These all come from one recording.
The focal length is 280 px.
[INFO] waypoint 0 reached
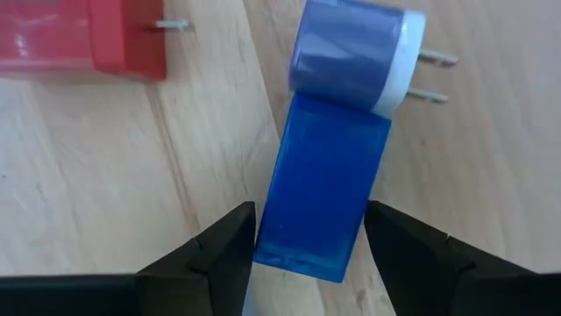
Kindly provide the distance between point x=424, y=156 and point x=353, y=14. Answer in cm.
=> 6.5
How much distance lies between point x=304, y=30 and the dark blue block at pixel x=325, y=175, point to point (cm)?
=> 4.6
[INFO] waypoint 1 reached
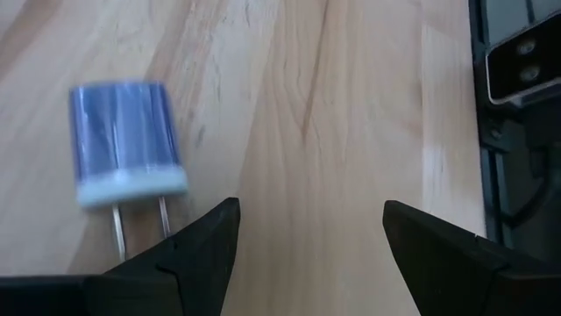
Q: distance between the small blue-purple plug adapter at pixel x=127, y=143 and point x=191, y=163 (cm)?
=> 1.9
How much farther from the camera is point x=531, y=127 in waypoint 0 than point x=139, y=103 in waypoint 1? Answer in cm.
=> 3.2
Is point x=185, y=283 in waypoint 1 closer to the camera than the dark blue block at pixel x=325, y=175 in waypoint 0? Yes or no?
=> yes
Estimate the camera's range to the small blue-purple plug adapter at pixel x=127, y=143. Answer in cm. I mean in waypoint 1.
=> 7.7
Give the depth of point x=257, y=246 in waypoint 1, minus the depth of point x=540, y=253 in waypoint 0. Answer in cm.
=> -2.1
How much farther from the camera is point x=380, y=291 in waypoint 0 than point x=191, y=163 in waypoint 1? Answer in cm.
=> 3.5
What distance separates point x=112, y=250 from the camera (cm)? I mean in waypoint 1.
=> 7.5
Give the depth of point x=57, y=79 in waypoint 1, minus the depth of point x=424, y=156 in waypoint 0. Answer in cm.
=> -3.8
